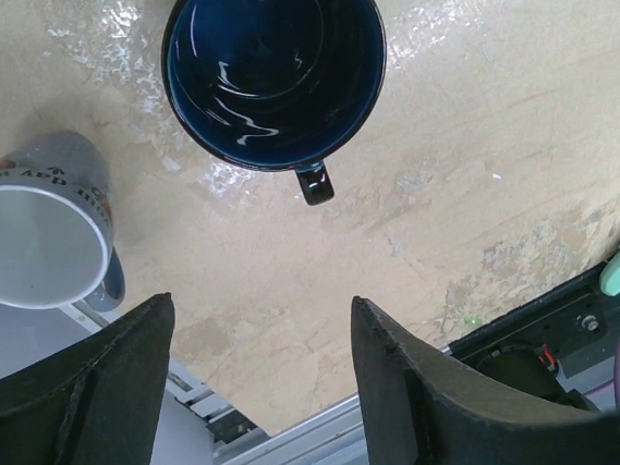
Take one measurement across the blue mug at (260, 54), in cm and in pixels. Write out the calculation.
Real size ≈ 8.7 cm
Edges: (171, 14), (373, 105)
Size in the image = √((373 - 171)² + (105 - 14)²) = 222 px
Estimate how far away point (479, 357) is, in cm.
42.0
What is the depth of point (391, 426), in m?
0.095
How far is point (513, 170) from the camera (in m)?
0.332
